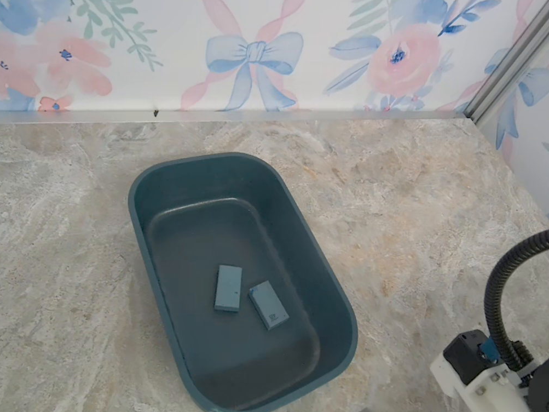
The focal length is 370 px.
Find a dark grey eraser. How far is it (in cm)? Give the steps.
Position in the image: (226, 297)
Endpoints: (226, 310), (231, 266)
Apparent span = √((231 - 226)² + (310 - 266)²) = 44 px
True span ≈ 4.5 cm
Distance = focal length × true span / apparent span = 370 × 4.5 / 44 = 37.8 cm
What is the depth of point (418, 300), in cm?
45.5
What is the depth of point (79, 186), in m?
0.410
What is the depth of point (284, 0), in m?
0.478
